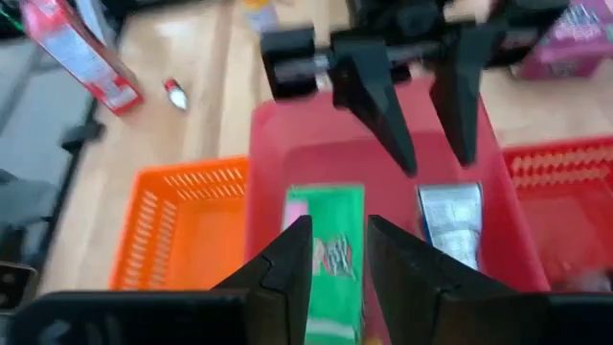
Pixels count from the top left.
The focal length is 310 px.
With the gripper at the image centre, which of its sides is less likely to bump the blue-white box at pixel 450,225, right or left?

left

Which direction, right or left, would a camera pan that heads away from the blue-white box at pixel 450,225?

left

